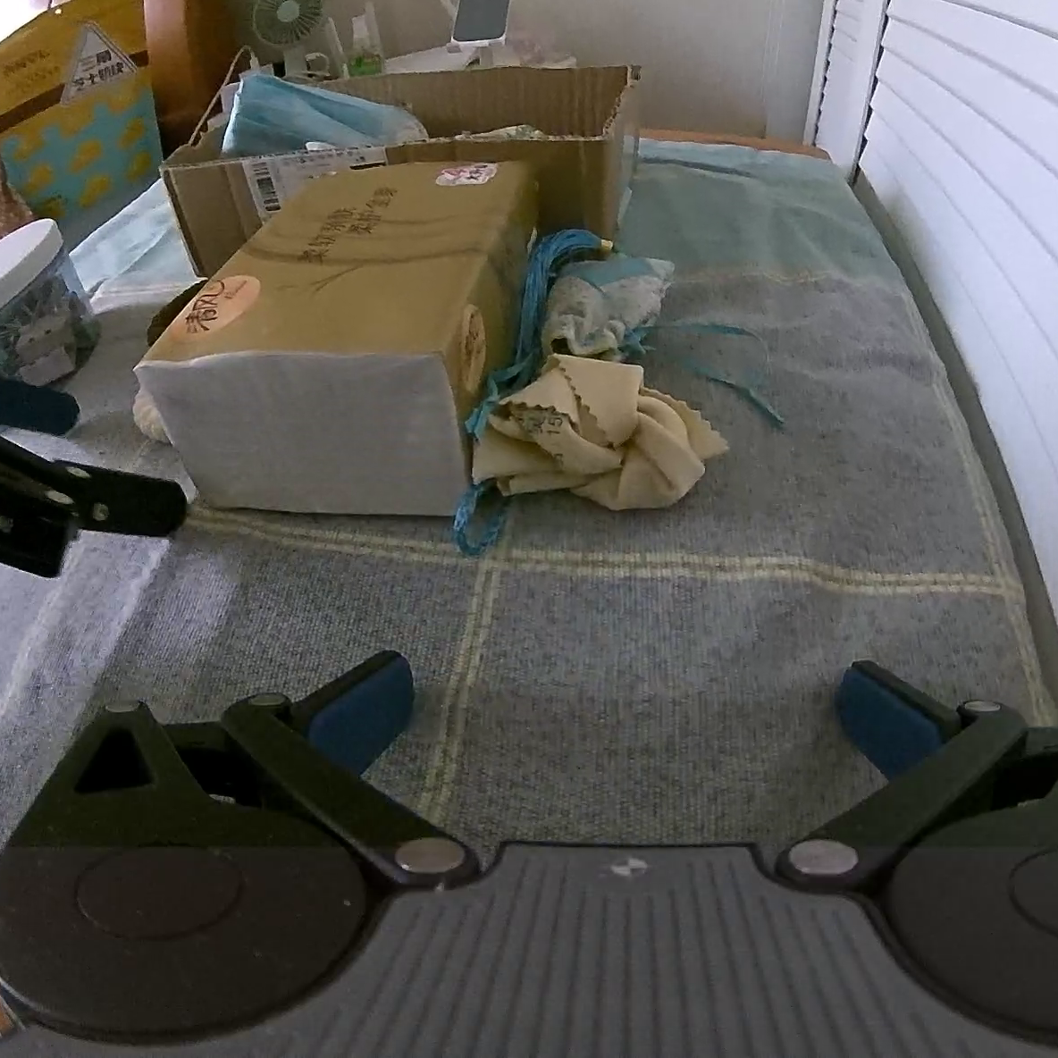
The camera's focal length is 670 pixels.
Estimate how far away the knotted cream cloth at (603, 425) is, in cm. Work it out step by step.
Physical size ~ 3.8 cm
Edge pixels: (594, 500), (612, 363)
Size in the image = sqrt((612 - 594)**2 + (500 - 363)**2) = 138 px
Distance from the camera = focal length * physical size / size in the image = 670 * 3.8 / 138 = 18.4 cm
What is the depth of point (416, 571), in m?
0.173
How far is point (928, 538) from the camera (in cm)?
18.3
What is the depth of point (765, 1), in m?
0.709
